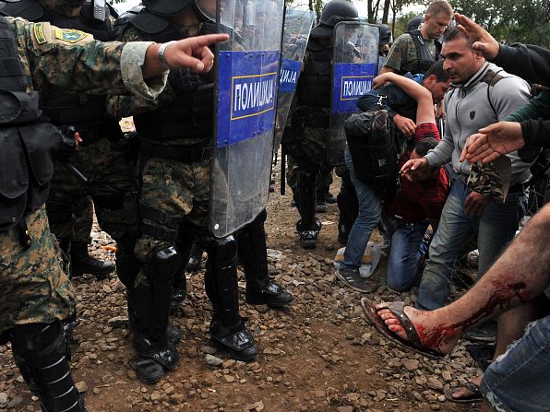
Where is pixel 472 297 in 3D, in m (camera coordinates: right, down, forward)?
(0.80, 0.37, 2.11)

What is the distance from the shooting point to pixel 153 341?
2755mm

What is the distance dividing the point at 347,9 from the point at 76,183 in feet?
9.73

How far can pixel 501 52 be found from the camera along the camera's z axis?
2396mm

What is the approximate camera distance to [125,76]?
1.86m

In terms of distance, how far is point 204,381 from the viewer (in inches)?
107

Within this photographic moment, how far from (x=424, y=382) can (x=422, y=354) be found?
74 centimetres

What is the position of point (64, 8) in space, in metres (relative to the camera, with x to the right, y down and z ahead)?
(-1.20, -1.12, 2.91)

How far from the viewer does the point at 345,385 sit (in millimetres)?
2734

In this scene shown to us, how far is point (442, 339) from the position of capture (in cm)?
213

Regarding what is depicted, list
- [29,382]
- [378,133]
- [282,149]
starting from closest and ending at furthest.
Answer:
[29,382]
[378,133]
[282,149]

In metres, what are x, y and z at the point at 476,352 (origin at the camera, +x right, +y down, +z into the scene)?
(1.16, 0.85, 3.01)

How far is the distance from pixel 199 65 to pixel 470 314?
1439 mm

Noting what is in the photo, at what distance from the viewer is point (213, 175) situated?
2324mm

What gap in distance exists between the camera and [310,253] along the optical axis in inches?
183

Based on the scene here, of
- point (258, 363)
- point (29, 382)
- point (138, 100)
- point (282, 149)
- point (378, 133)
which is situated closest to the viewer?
point (29, 382)

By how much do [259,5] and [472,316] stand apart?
1.64 m

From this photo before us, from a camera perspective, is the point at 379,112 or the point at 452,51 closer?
the point at 452,51

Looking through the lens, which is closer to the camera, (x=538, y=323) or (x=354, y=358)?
(x=538, y=323)

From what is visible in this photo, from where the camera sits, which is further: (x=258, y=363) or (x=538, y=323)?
(x=258, y=363)

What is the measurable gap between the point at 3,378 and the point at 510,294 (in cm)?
251

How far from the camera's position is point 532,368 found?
1.69 m

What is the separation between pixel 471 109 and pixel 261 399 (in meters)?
1.96
